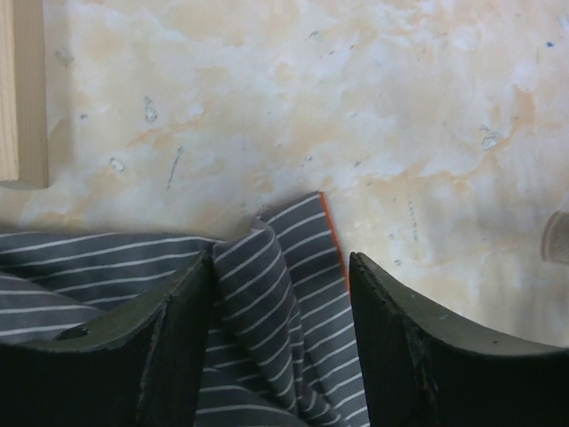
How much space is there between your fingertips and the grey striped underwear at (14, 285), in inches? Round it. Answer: around 3 in
